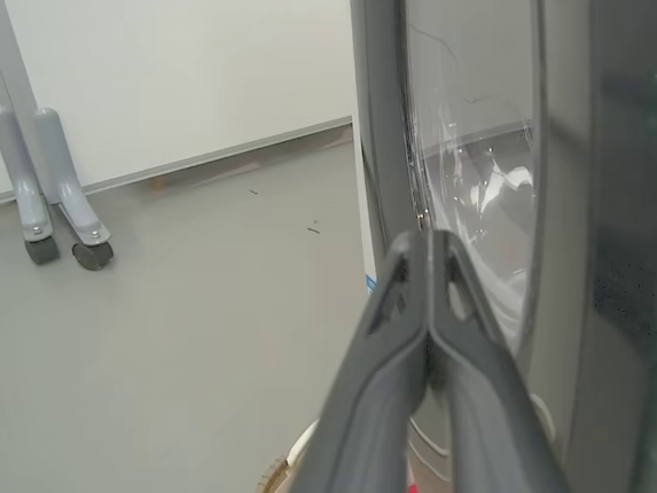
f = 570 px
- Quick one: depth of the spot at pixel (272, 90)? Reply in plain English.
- The depth is 1.31 m.
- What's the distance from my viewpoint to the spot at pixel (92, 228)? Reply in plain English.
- Roughly 1.18 m.
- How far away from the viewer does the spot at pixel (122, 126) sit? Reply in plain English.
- It's roughly 1.36 m from the lens.
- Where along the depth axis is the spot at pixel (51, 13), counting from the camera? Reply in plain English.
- Maybe 1.20 m.
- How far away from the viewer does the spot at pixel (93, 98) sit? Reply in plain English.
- The camera is 1.31 m from the spot at pixel (93, 98).
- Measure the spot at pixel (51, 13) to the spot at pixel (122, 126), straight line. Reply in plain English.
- About 0.28 m, straight-line.
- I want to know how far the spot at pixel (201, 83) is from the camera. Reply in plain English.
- I'd say 1.33 m.
